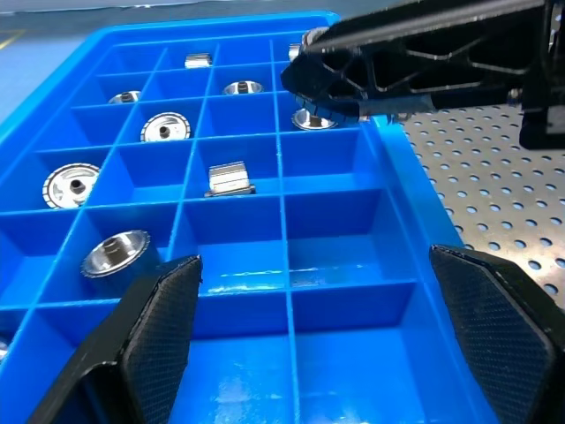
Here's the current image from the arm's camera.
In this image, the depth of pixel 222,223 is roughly 18.4 cm.
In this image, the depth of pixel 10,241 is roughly 18.3 cm.
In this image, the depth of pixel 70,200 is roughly 19.5 cm.
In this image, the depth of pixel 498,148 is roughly 26.6 cm.
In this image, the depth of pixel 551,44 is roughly 7.1 cm.
